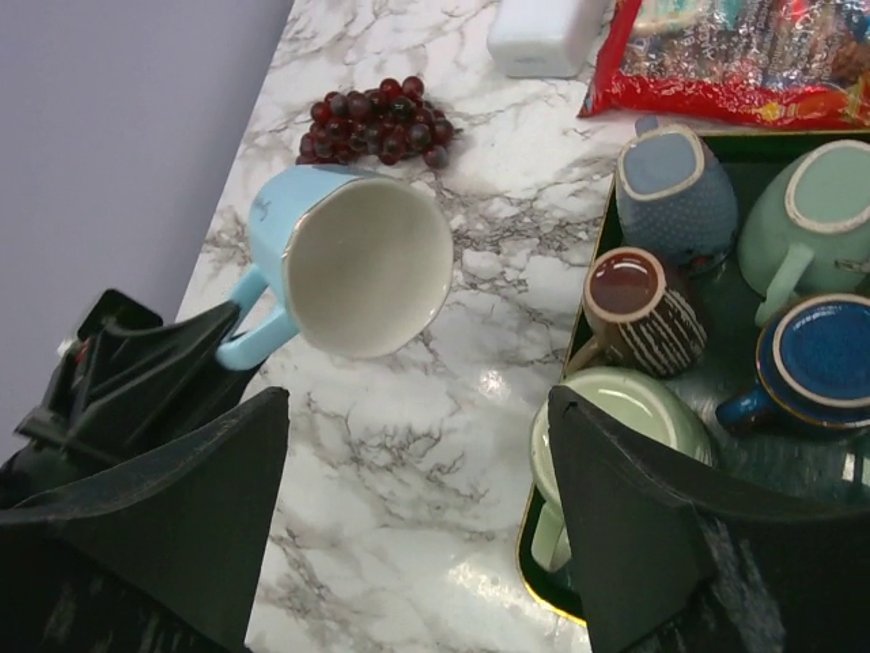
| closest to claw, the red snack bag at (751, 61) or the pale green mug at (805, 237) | The pale green mug. |
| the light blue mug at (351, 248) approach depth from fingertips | 10.6 cm. |
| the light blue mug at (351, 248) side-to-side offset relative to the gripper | Left by 3.3 cm. |
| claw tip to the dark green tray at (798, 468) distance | 25.6 cm. |
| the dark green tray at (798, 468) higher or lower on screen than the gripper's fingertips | Lower. |
